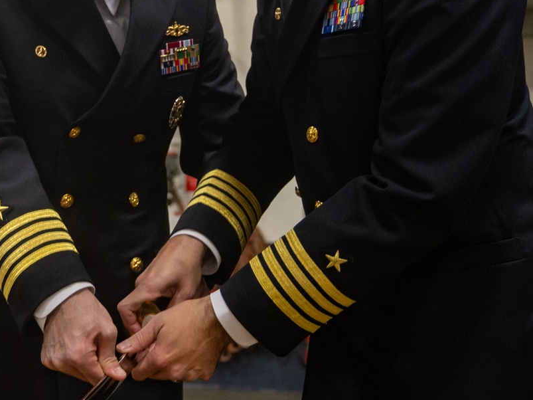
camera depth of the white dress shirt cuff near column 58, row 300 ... 212 cm
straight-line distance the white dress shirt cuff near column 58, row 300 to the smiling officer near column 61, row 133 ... 33 cm
